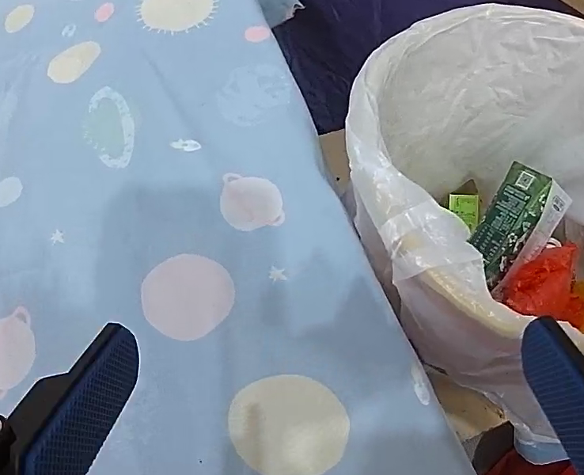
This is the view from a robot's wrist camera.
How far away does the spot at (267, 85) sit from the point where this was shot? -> ~31.0 cm.
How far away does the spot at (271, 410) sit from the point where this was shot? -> ~21.6 cm.
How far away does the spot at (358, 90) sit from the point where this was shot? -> ~25.1 cm.
